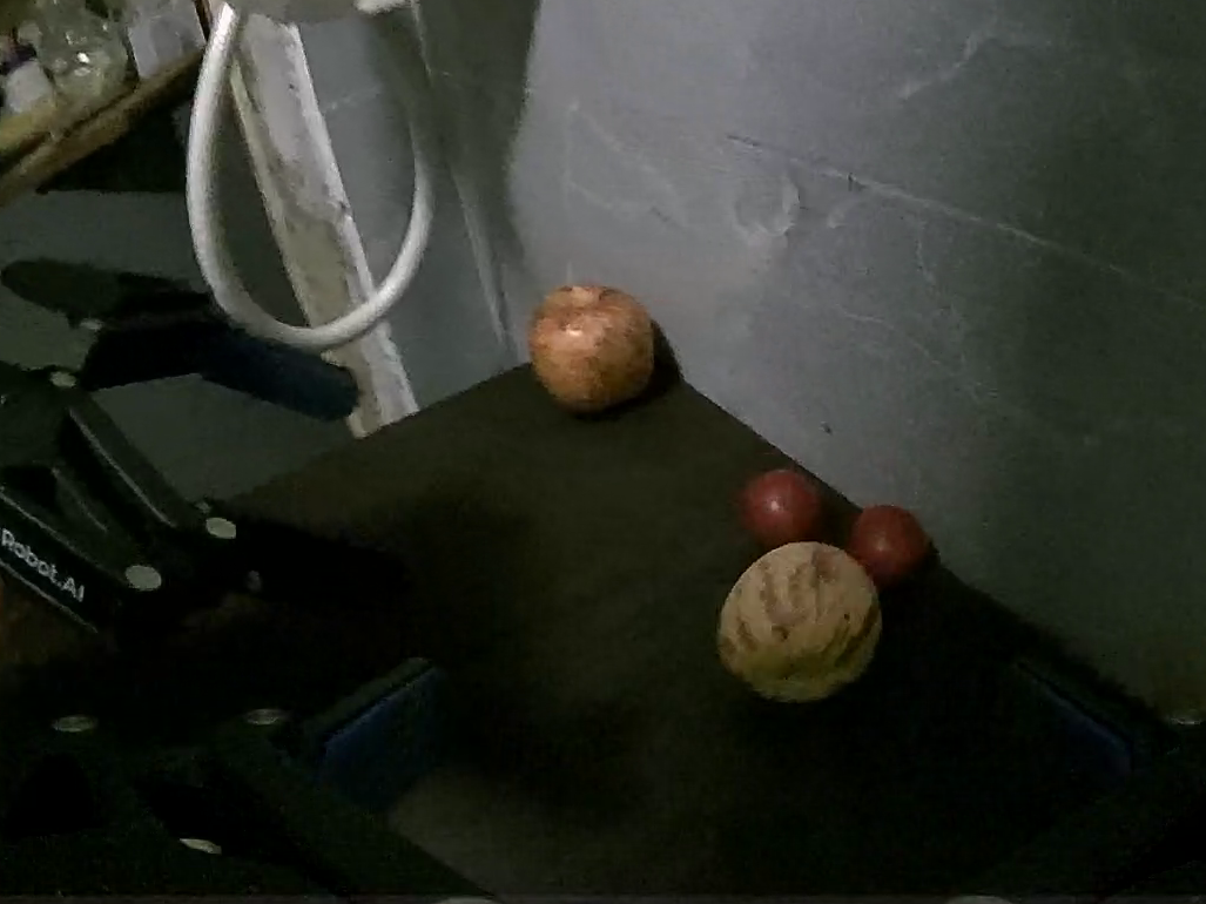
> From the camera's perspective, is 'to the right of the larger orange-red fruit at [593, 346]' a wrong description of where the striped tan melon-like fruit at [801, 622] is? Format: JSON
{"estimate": "no"}
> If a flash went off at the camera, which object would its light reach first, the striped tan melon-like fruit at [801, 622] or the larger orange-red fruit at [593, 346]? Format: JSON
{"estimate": "the striped tan melon-like fruit"}
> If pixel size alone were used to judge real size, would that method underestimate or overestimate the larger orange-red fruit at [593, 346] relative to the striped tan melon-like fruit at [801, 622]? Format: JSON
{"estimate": "underestimate"}
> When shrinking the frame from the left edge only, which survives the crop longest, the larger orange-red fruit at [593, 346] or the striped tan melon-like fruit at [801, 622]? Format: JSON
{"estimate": "the striped tan melon-like fruit"}
